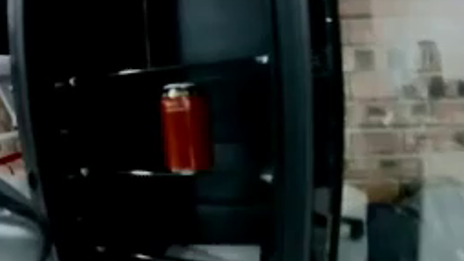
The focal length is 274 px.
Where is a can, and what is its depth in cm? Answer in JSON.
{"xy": [183, 130], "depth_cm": 34.3}
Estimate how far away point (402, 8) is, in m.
0.485
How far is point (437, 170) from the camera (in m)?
0.528
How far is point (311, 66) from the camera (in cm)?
15.8
